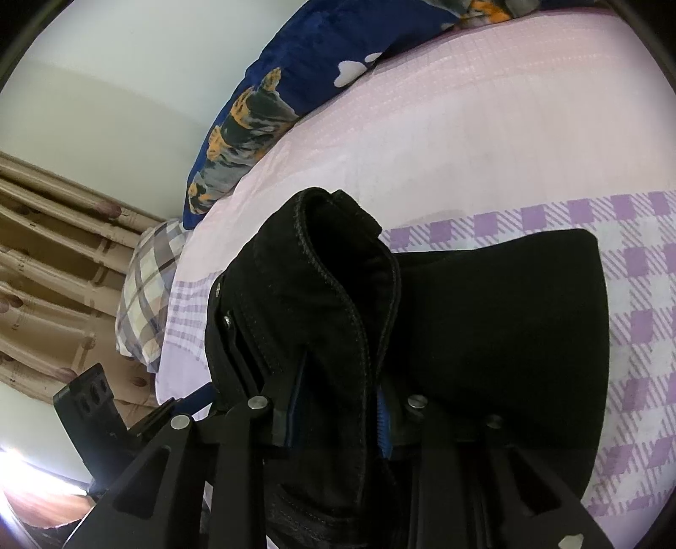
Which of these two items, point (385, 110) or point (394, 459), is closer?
point (394, 459)

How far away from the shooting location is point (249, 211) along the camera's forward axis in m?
0.333

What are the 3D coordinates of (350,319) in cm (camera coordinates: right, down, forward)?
(0.6, 1.3, 9.9)

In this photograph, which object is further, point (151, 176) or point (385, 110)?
point (151, 176)

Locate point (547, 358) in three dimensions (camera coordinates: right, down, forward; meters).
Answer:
(0.073, 0.025, 0.065)

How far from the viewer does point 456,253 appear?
0.361 ft

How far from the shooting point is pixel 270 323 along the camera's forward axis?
0.124 meters

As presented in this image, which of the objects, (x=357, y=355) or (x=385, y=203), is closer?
(x=357, y=355)

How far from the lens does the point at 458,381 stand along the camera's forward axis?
0.090 m

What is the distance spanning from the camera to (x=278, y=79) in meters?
0.242

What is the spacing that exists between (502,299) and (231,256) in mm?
320

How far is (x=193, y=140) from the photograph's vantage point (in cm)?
52.3

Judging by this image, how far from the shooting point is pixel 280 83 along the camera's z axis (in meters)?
0.246

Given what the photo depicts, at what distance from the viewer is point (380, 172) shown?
17.0 cm

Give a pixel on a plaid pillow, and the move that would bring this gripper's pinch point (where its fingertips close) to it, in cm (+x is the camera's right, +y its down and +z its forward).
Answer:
(144, 292), offset (-58.5, -1.9, 51.4)

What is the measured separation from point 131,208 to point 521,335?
1317mm

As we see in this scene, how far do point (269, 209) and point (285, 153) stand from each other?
0.097 meters

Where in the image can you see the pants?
(338, 275)

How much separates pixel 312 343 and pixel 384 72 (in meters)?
0.287
